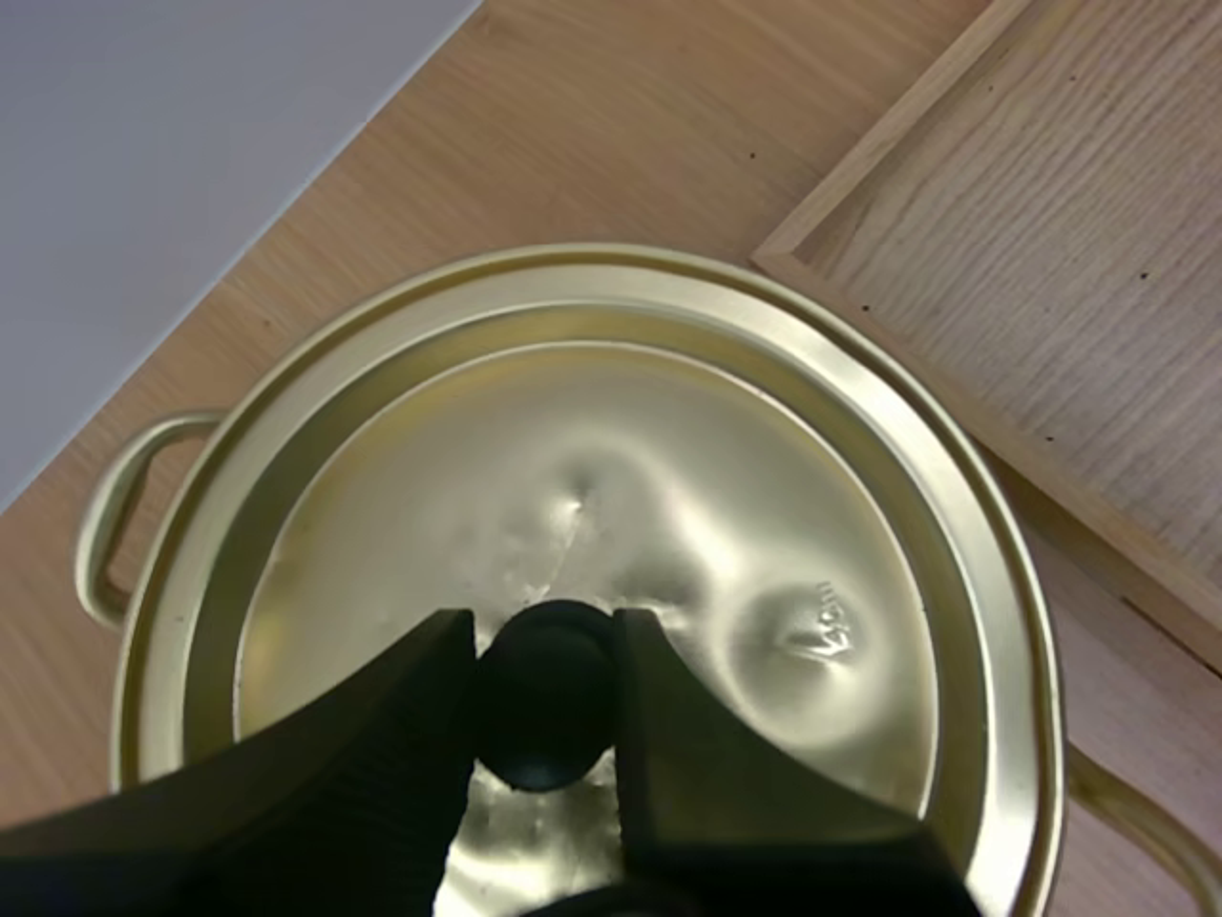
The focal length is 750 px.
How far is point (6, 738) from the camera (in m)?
0.24
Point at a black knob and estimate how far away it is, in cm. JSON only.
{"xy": [543, 703], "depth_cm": 11.6}
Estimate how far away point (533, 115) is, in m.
0.25
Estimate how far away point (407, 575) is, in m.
0.15
